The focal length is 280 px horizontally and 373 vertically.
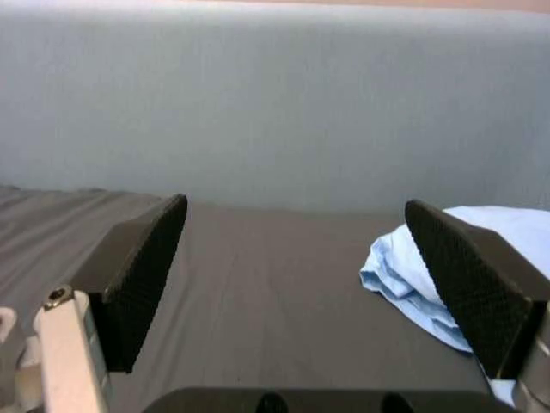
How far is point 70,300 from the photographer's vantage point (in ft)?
0.242

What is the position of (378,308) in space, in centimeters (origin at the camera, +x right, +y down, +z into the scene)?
(16.0, 11.3, 41.9)

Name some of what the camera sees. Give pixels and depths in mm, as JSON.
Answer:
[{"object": "shirt", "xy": [403, 268], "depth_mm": 424}]

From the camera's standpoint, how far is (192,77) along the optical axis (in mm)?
668

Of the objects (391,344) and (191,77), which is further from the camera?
(191,77)

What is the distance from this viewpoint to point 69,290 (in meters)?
0.075

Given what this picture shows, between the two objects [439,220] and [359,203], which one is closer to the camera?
[439,220]

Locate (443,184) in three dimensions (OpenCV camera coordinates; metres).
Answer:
(0.435, -0.046, 0.702)

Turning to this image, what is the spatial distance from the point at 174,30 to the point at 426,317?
671mm

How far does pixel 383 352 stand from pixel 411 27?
21.12 inches

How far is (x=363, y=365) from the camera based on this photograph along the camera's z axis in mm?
352

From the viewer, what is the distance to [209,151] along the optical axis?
713 mm

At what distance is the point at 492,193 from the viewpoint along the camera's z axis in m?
0.701

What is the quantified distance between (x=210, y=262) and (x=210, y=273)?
2.3cm

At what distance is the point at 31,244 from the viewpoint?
1.659 feet

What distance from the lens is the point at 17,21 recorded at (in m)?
0.662

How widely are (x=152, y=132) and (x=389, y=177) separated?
611 millimetres
